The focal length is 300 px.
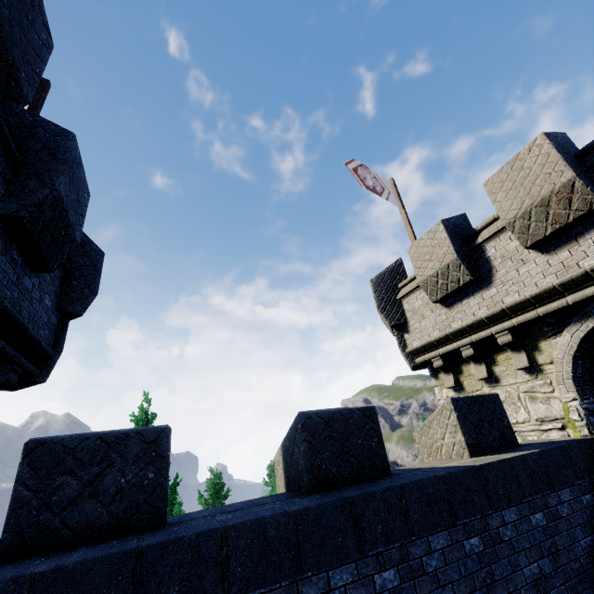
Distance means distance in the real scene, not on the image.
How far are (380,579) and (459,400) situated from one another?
3.31 meters

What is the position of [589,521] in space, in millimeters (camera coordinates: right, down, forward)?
(4406, 3373, 4469)

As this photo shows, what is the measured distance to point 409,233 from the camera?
1077 centimetres

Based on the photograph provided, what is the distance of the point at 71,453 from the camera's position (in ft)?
10.1

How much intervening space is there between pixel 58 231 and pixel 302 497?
5.11 m

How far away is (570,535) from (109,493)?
6.07 m

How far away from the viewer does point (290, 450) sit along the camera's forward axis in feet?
14.1

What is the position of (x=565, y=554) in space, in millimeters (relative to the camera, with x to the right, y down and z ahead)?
(3654, 3503, 4039)

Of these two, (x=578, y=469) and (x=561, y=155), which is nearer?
(x=578, y=469)

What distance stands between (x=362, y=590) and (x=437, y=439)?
3.26 metres

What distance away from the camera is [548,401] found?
6207mm

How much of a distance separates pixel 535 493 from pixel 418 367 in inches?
193

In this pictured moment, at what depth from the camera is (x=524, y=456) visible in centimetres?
456

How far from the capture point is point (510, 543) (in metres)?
3.81

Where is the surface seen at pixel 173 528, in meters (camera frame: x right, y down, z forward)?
(-1.23, 2.29, 2.94)

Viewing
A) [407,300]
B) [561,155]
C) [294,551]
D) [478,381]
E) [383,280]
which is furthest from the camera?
[383,280]

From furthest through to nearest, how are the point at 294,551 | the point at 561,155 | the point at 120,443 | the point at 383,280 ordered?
the point at 383,280 > the point at 561,155 > the point at 120,443 > the point at 294,551

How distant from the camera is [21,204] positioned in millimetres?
3787

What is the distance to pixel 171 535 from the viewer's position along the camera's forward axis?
2652 mm

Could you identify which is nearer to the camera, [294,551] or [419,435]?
[294,551]

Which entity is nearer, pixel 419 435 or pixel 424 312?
pixel 419 435

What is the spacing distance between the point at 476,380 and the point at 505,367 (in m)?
0.85

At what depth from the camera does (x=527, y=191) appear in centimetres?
591
